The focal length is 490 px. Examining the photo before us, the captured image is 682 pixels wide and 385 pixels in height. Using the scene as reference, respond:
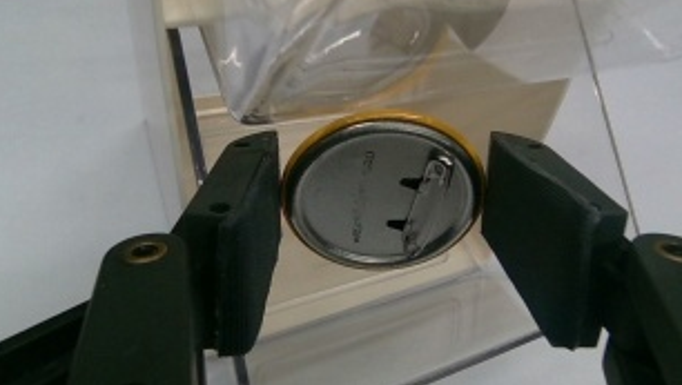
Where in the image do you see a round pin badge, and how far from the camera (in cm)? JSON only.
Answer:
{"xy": [386, 192], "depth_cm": 10.7}

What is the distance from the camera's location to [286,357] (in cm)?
19.3

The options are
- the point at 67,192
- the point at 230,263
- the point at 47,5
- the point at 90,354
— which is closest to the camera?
the point at 90,354

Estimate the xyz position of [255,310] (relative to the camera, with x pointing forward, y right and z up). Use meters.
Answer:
(0.084, -0.015, -0.020)

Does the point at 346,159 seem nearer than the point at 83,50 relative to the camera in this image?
Yes

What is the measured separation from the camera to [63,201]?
0.695 feet

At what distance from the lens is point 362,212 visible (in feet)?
0.358

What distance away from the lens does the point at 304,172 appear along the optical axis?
0.339 ft

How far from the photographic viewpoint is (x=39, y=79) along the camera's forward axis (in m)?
0.247

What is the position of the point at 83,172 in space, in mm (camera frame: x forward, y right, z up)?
(222, -117, 9)

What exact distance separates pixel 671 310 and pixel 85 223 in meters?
0.211

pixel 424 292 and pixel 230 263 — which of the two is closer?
pixel 230 263

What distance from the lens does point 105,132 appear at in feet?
0.776

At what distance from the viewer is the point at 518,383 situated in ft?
0.675

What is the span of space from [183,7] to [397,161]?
5.6 centimetres

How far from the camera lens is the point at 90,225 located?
0.208 m

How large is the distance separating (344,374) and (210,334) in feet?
0.417
